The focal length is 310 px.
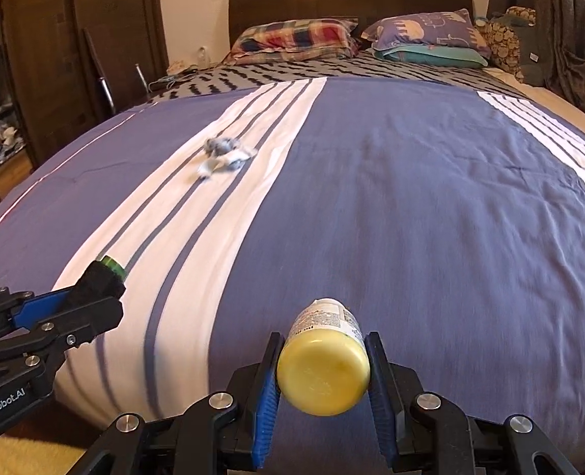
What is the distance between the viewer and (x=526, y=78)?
3.302 feet

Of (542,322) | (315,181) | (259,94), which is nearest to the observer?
(542,322)

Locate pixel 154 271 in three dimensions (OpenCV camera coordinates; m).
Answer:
(-0.114, 0.026, 0.240)

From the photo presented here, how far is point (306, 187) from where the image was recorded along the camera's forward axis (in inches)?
12.48

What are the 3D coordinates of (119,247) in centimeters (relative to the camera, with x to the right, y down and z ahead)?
(-17.1, 0.6, 27.7)

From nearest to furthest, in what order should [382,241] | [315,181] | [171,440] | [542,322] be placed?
1. [171,440]
2. [542,322]
3. [382,241]
4. [315,181]

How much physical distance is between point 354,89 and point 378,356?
29.24 inches

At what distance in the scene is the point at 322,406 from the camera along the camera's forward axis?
0.09 meters

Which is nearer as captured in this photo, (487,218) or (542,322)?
(542,322)

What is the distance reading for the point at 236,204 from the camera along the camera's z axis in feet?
1.00

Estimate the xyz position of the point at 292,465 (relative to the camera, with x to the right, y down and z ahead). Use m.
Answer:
(-0.003, 0.132, 0.149)

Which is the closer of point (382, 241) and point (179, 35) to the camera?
point (382, 241)

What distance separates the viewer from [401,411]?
64 mm

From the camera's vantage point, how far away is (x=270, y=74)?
117.5 centimetres

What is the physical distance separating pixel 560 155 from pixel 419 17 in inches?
52.92

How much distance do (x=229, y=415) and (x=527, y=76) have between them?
1.64 meters

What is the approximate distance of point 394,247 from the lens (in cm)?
22.7

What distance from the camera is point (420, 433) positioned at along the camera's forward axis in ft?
0.19

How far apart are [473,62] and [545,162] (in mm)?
1232

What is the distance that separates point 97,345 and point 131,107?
5.669 ft

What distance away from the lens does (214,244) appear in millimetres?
255

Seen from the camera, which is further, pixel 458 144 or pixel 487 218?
pixel 458 144

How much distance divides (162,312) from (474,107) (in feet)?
2.42
